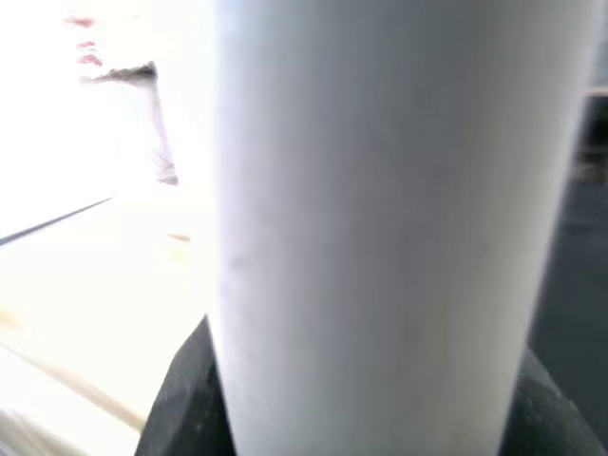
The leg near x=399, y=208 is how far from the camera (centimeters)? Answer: 4.7 centimeters.
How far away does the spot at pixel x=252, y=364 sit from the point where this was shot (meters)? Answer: 0.061 meters.
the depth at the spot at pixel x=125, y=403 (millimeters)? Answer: 246 millimeters.
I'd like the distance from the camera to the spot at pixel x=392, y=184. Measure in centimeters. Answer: 4.6 centimeters.
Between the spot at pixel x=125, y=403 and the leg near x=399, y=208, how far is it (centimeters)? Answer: 26.4 centimeters.
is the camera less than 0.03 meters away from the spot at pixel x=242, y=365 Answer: No.
